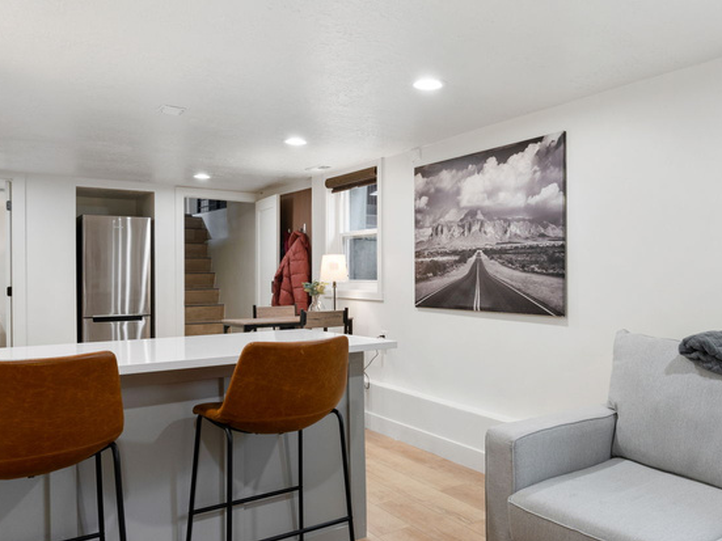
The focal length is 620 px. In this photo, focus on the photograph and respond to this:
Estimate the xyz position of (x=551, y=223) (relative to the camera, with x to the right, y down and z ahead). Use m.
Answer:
(1.14, -0.28, 3.55)

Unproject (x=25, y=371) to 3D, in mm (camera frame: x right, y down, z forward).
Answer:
(-893, 276, 1829)

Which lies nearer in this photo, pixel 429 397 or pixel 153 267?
pixel 429 397

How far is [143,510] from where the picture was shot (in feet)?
8.23

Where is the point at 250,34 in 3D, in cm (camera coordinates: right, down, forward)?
(-44, -98, 268)

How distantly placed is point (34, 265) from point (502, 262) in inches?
186

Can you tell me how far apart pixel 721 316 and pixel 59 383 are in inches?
104

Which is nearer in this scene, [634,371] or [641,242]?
[634,371]

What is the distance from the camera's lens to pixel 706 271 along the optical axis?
271 cm

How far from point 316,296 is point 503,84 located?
126 inches

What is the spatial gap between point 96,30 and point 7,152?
10.4 ft

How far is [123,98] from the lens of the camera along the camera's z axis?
3.71 meters

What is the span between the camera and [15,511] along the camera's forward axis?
2278mm

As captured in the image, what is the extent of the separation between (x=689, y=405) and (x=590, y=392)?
1126 mm

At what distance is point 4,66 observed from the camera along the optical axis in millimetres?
3187

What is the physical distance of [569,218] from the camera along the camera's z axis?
3459mm

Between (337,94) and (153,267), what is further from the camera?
(153,267)

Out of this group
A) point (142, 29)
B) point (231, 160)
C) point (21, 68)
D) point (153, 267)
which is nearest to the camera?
point (142, 29)

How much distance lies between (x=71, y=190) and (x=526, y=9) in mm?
5461

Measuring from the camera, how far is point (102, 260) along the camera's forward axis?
679 cm

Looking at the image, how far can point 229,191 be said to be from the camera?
24.2ft

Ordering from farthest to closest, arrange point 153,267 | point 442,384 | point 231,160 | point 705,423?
point 153,267 > point 231,160 > point 442,384 > point 705,423

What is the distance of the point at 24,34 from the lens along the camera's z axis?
2775 mm
